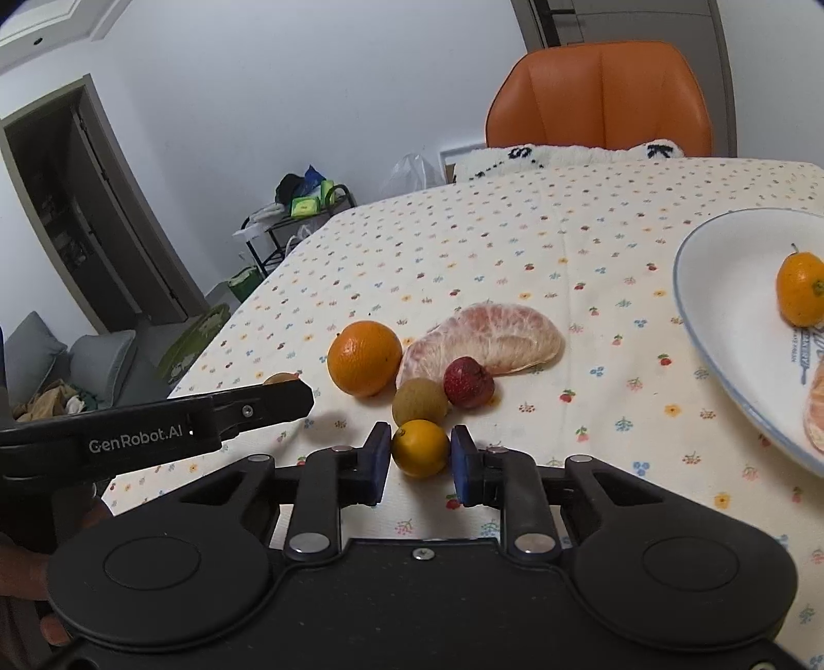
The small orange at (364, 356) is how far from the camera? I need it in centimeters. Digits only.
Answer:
20.3
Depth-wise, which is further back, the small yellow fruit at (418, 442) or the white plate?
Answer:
white plate
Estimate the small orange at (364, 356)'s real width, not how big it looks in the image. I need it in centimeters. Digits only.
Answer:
4.3
